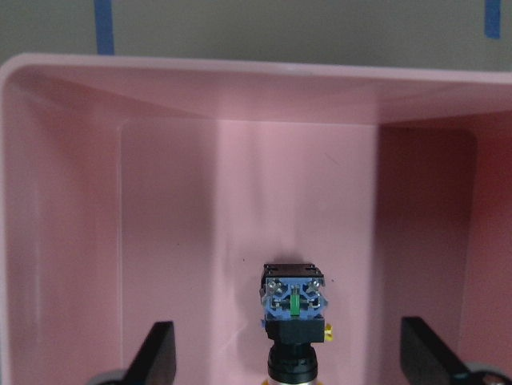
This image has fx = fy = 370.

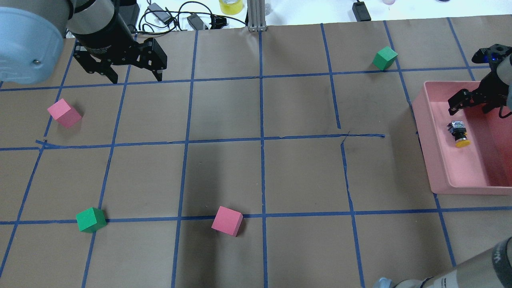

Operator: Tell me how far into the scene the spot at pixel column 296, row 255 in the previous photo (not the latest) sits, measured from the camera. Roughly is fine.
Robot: 232 mm.
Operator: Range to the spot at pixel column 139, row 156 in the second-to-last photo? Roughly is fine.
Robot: 219 mm.
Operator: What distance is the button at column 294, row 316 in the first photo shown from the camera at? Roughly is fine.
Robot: 204 mm.
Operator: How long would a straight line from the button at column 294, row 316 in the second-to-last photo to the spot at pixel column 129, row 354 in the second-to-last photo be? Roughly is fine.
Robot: 108 mm.
